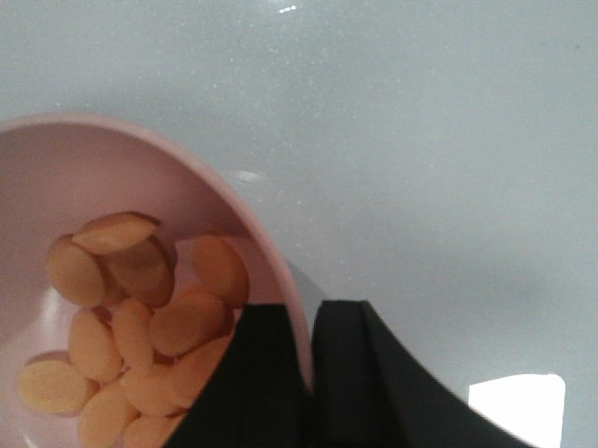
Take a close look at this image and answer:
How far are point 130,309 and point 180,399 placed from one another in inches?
1.34

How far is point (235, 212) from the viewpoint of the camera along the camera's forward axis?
128mm

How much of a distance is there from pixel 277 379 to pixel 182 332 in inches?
2.88

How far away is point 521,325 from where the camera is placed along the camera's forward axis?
0.146 metres

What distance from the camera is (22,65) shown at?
0.190 m

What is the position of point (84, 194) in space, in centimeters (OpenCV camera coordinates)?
(-6.6, -0.6, 14.3)

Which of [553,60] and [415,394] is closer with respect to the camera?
[415,394]

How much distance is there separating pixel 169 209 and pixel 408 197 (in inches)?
3.12

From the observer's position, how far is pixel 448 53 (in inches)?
6.10

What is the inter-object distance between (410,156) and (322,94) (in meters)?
0.038

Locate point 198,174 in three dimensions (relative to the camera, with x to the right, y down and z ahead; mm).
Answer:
(-27, -11, 128)

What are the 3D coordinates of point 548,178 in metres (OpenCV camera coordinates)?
(0.080, -0.011, 0.147)

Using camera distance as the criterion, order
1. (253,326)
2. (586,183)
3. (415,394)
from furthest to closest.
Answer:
(586,183)
(253,326)
(415,394)

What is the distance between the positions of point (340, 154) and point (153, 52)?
8.3cm

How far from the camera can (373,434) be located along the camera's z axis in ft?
0.255

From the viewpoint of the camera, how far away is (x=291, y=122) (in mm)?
165

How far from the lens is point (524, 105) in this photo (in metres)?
0.149

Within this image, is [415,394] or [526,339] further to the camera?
[526,339]

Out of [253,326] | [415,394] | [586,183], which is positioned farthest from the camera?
[586,183]

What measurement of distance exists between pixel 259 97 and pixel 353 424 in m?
0.120

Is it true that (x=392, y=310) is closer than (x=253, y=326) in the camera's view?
No

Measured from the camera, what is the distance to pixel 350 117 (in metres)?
0.161

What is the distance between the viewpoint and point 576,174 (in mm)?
145
